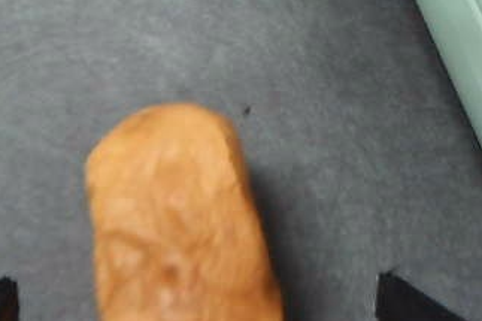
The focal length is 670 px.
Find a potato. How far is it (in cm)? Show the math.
Pixel: (187, 288)
Endpoints: (95, 290), (267, 260)
Size in the image = sqrt((267 - 95)^2 + (290 - 260)^2) = 175 px
Actual size: about 4.6 cm
Depth = focal length * actual size / size in the image = 670 * 4.6 / 175 = 17.6 cm
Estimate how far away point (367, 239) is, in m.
0.223
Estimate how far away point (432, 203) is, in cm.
22.9
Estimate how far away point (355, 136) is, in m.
0.240
